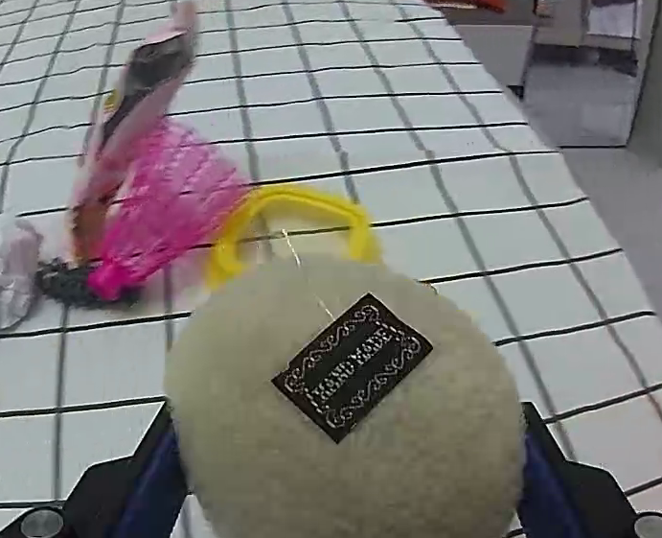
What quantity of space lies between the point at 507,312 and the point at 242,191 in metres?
0.123

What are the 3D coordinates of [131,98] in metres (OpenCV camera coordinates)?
(-0.072, -0.061, 0.197)

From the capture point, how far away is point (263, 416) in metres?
0.098

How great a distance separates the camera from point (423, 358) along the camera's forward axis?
10.2 centimetres

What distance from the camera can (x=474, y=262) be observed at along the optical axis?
0.872 ft

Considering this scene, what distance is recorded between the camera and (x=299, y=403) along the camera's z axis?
0.098 m

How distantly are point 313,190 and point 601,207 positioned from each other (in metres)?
1.345

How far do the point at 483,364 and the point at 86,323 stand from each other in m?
0.184

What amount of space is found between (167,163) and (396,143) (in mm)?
152

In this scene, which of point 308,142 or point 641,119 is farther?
point 641,119

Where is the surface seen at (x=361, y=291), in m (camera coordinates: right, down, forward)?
(0.006, 0.004, 0.110)

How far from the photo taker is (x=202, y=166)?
21.7cm

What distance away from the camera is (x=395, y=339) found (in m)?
0.104

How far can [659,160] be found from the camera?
1.600m

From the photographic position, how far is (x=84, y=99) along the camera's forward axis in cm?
35.1

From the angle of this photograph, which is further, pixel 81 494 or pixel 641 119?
pixel 641 119

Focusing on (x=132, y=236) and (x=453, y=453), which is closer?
(x=453, y=453)
